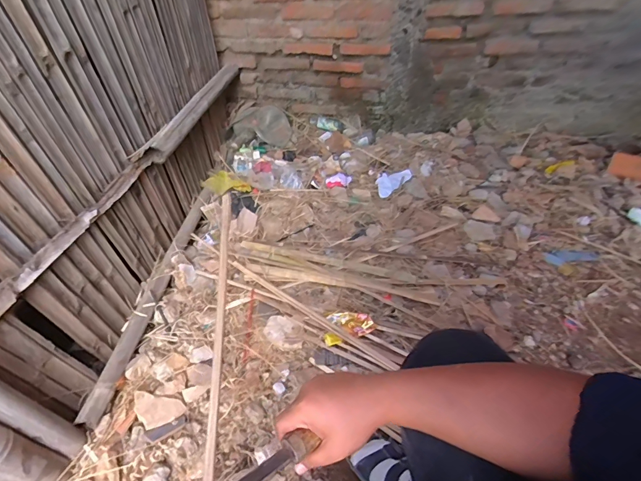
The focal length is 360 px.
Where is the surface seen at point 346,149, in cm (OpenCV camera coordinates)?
(11.4, -39.9, 157.4)

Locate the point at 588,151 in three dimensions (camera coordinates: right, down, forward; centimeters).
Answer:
(112.8, -37.6, 151.5)

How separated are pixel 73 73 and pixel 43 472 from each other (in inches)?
31.47

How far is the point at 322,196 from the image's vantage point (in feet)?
4.390

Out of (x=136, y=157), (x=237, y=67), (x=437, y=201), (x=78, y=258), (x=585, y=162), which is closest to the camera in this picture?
(x=78, y=258)

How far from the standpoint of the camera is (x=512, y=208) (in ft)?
4.031

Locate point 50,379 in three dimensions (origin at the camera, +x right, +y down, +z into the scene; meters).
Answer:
(-0.553, 0.284, 0.736)

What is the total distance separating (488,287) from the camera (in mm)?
1064

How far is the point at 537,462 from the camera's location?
357 mm

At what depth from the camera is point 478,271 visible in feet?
3.631

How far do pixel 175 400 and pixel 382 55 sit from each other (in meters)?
1.441

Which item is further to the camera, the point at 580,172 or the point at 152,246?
the point at 580,172

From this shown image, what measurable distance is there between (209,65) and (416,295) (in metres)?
1.159

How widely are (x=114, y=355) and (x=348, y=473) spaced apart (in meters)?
0.598

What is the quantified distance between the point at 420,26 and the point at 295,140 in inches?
26.59

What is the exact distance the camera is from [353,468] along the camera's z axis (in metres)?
0.767

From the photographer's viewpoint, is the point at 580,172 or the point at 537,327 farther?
the point at 580,172

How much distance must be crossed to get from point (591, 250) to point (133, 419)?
54.57 inches

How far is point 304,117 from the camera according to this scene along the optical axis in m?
1.682

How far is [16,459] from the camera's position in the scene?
0.611 m

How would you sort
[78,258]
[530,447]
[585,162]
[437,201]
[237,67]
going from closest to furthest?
1. [530,447]
2. [78,258]
3. [437,201]
4. [585,162]
5. [237,67]

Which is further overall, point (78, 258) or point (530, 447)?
point (78, 258)

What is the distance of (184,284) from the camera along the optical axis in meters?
1.056
